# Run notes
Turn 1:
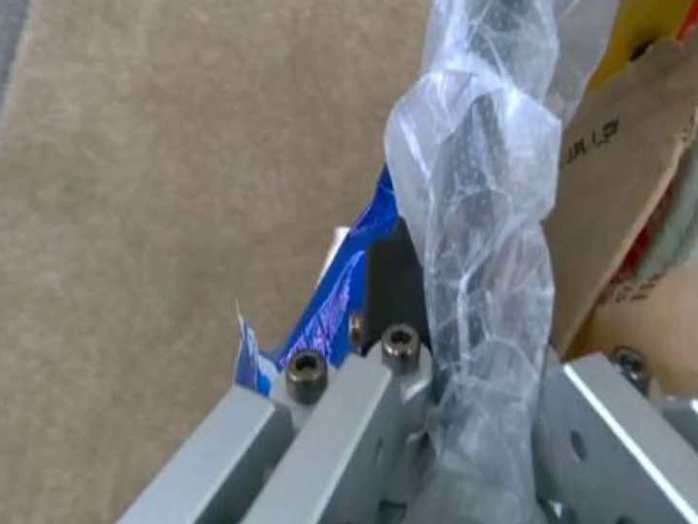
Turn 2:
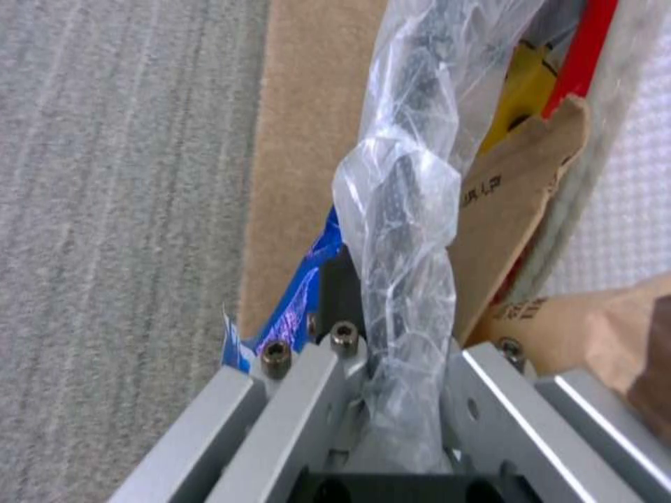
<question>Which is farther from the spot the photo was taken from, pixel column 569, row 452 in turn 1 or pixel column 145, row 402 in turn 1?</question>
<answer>pixel column 145, row 402 in turn 1</answer>
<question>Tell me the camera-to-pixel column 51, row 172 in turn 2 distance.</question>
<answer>0.418 meters</answer>
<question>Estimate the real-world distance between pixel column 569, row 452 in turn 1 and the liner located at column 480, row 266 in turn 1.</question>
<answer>0.032 meters</answer>
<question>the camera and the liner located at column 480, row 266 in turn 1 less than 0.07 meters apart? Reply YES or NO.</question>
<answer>NO</answer>
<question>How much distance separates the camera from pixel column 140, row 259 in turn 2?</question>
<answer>0.403 meters</answer>
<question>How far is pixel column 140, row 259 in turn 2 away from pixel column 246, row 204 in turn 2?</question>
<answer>0.133 meters</answer>
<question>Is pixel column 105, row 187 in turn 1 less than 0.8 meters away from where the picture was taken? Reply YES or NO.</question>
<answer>YES</answer>
